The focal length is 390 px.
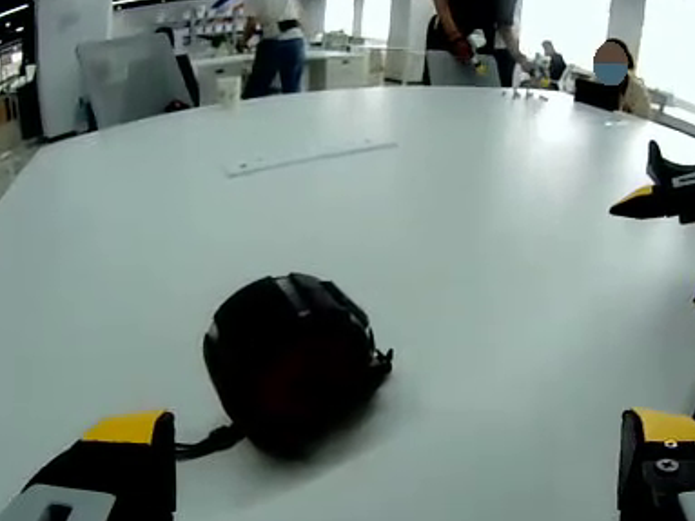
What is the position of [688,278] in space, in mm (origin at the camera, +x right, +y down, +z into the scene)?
(388, 28, 311)

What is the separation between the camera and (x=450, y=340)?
27.0 cm

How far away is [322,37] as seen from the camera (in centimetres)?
532.6

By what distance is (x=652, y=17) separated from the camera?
10.039ft

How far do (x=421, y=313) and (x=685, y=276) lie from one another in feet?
1.079

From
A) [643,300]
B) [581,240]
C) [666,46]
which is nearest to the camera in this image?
[643,300]

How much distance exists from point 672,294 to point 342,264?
0.346m

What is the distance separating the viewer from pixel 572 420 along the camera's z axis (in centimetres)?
20.0

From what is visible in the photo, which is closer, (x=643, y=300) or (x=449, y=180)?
(x=643, y=300)

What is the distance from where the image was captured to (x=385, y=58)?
5561 mm

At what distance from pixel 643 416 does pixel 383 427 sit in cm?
15.3

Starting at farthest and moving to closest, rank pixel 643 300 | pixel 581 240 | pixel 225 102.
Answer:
pixel 225 102, pixel 581 240, pixel 643 300

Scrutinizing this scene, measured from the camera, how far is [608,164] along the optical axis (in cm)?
65.3

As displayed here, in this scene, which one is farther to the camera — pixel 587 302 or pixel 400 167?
pixel 400 167

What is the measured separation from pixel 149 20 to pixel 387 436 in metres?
6.636

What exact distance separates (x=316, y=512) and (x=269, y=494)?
0.027m

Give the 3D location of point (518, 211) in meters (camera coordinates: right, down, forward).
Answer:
(0.215, -0.062, 0.448)

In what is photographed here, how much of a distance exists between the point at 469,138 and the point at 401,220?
0.406 metres

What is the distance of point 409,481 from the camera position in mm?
182

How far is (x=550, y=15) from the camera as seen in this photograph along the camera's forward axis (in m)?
4.349

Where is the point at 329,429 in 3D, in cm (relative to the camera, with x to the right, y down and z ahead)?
(-1.4, 10.0, 21.3)

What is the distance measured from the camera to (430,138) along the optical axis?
2.312ft

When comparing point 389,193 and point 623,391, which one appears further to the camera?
point 389,193
